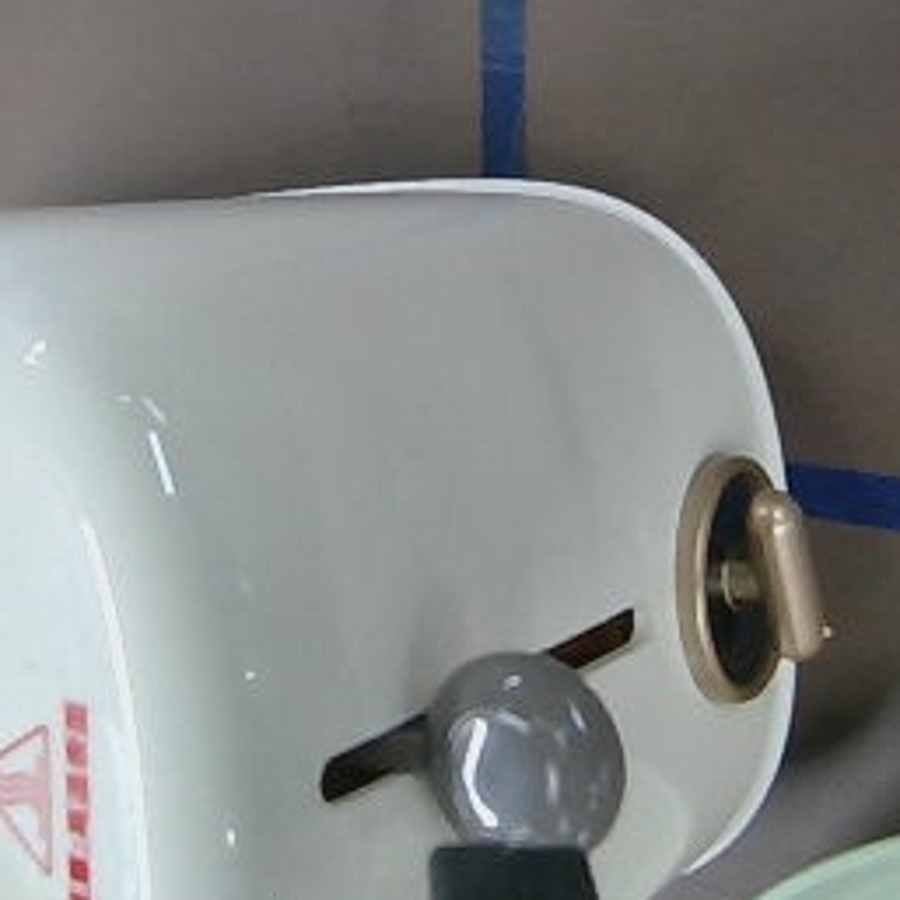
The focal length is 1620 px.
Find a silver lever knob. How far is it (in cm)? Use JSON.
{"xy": [520, 751], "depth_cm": 17.5}
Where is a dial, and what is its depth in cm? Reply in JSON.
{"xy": [754, 590], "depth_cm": 25.3}
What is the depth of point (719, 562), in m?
0.251
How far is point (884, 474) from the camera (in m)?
0.291
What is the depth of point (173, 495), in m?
0.170
